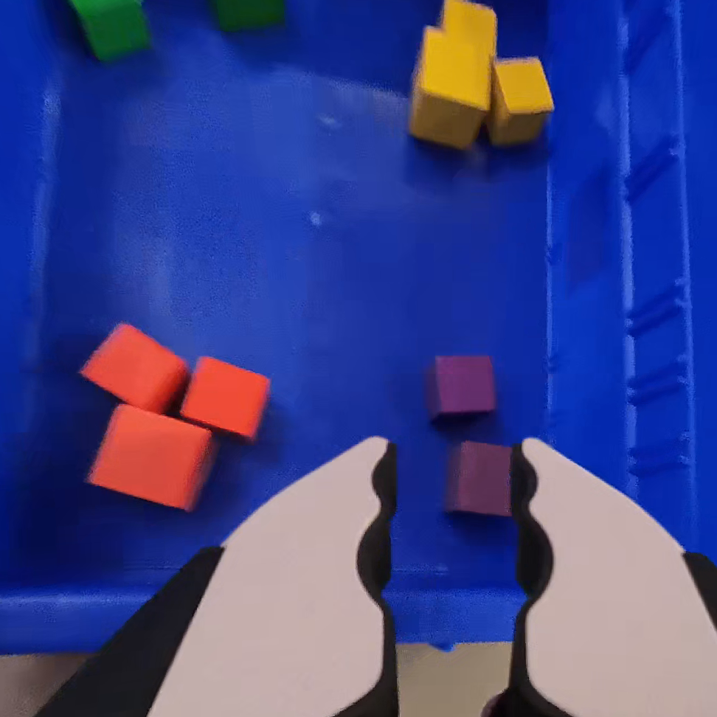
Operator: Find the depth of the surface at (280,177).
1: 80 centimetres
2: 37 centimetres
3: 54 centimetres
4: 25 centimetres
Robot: 4
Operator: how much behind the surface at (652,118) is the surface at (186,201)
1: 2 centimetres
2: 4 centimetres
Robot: 2
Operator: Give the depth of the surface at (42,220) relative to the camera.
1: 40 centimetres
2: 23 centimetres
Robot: 2
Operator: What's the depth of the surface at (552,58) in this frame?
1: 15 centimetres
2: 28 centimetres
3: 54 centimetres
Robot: 2
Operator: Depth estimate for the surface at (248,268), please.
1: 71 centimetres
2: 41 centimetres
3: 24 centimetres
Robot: 3
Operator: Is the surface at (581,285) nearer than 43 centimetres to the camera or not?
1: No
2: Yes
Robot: 2
